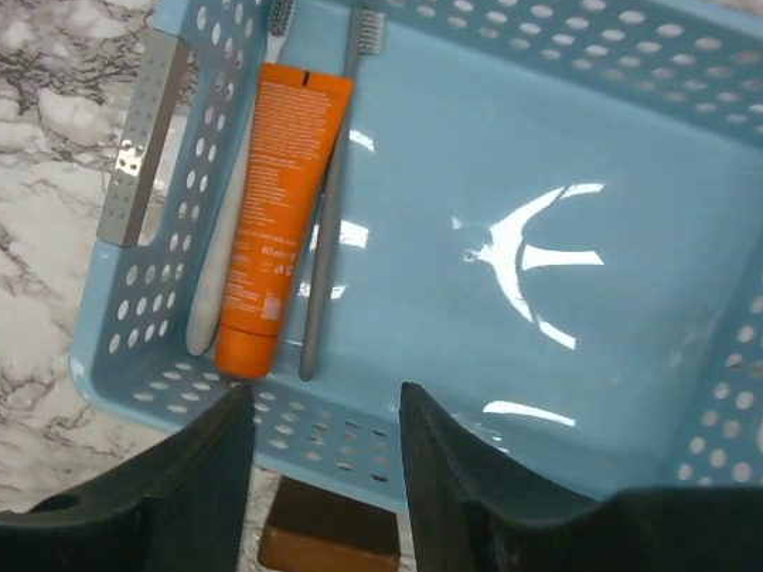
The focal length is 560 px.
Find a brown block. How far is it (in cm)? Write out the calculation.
Location: (331, 535)
Edge pixels: (267, 520), (398, 562)
Size in the image = √((398 - 267)² + (562 - 520)²) = 138 px
Actual size ≈ 5.7 cm
Distance = focal length · actual size / size in the image = 560 · 5.7 / 138 = 23.1 cm
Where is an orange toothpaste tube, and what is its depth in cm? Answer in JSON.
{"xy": [272, 224], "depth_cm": 26.0}
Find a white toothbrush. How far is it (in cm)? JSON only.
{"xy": [232, 194], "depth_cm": 27.7}
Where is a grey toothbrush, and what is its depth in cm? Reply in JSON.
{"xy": [333, 194], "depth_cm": 27.2}
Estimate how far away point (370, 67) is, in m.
0.271
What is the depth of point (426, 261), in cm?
28.4
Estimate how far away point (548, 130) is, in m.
0.272
